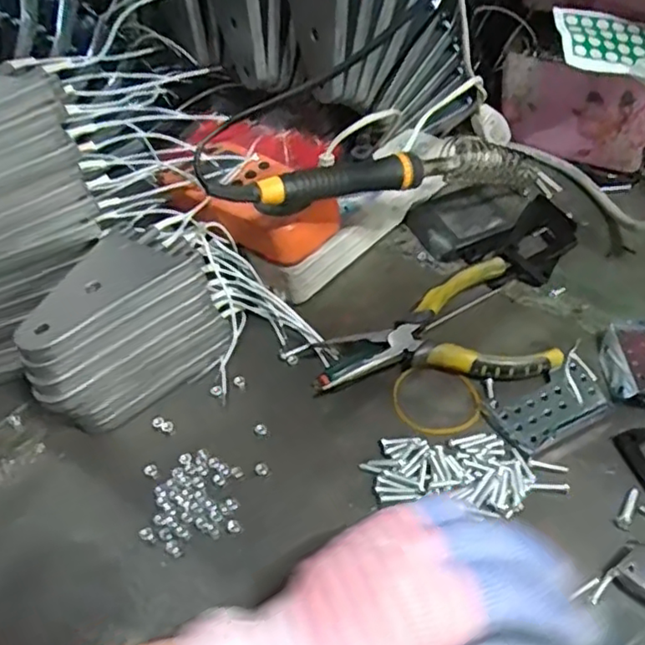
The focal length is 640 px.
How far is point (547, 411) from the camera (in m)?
0.38
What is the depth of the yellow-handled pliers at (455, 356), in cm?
41.8
